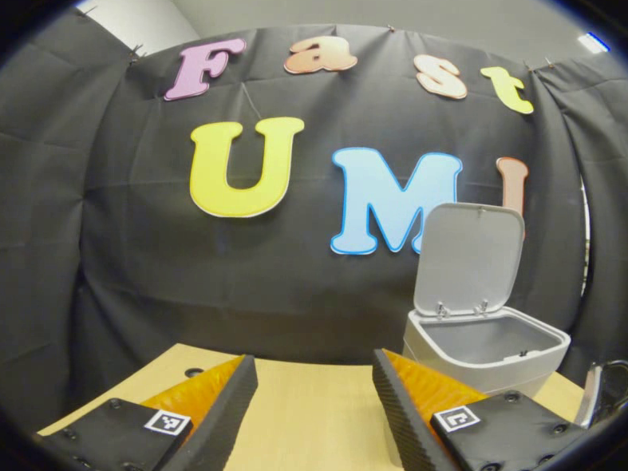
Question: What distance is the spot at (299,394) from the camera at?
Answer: ~52.2 centimeters

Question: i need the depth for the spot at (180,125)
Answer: ~72.6 centimeters

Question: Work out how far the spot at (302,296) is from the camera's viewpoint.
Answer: ~71.3 centimeters

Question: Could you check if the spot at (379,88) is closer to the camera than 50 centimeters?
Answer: no

